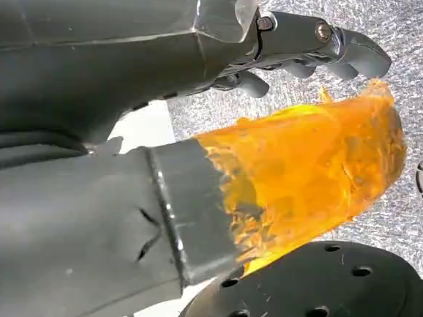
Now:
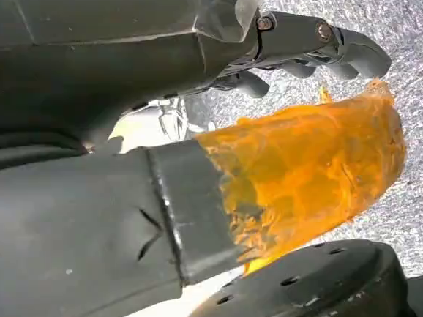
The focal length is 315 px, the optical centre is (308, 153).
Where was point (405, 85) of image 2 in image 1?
[410, 50]
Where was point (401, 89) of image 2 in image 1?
[404, 54]
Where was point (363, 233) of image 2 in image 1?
hidden
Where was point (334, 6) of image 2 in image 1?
out of view
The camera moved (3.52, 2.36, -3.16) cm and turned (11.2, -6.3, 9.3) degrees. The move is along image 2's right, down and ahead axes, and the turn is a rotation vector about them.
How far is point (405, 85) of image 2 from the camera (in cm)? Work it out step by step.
In image 1: (410, 50)
Lens distortion: small
Without the rotation = (410, 50) rotated by (-11.2, 6.3, -9.3) degrees = (430, 95)
Disparity in x = 430 − 405 = 25 px
Pixels from centre = 430 − 308 = 122 px
Depth = (focal length × move right − pixels from centre × move ahead) ÷ disparity = (315 × 3.52 − 122 × (-3.16)) ÷ 25 = (1108.8 − (-385.52)) ÷ 25 = 1494.32 ÷ 25 = 59.8 cm
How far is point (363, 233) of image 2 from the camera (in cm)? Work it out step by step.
In image 1: hidden, so can't triangulate
Depth by eye ≈ 73.2 cm
